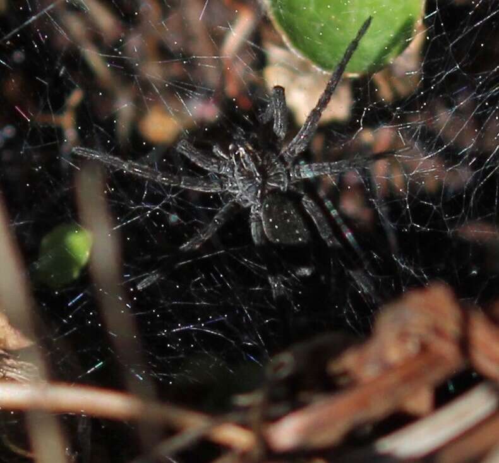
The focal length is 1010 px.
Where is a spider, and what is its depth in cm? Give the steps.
Pixel: (258, 176)
Endpoints: (76, 153), (351, 163)
Span in pixels = √((351 - 76)² + (163 - 153)²) = 275 px
Physical span ≈ 2.6 cm
Distance = focal length × physical span / span in pixels = 1010 × 2.6 / 275 = 9.5 cm
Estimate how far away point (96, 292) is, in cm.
9.0
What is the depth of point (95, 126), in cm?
9.6
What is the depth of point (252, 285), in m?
0.093
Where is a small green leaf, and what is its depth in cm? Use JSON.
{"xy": [63, 255], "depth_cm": 9.0}
